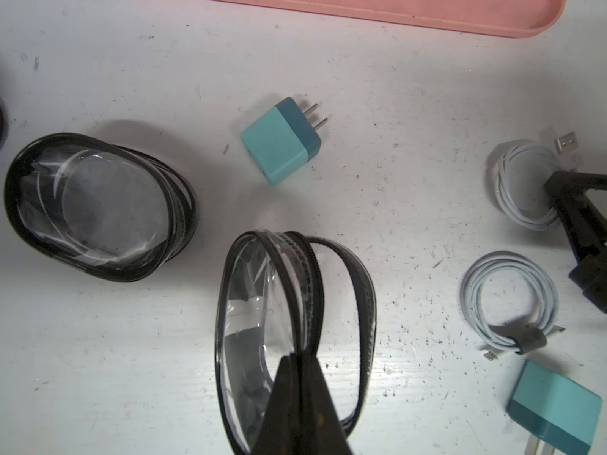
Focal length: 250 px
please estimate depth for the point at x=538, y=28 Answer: 21.9 cm
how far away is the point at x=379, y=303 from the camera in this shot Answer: 20.2 cm
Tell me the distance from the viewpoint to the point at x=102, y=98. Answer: 19.2 cm
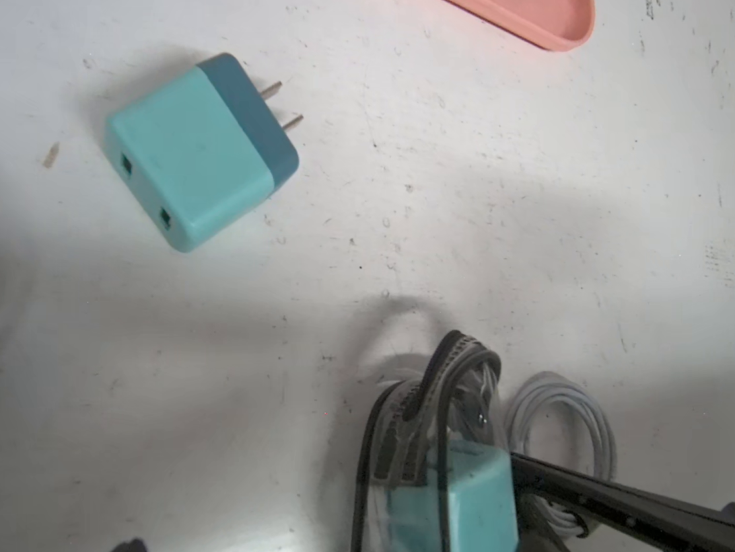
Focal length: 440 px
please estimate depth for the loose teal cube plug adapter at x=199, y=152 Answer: 12.9 cm
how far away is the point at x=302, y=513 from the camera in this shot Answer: 15.1 cm
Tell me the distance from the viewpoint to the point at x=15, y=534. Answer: 10.7 cm
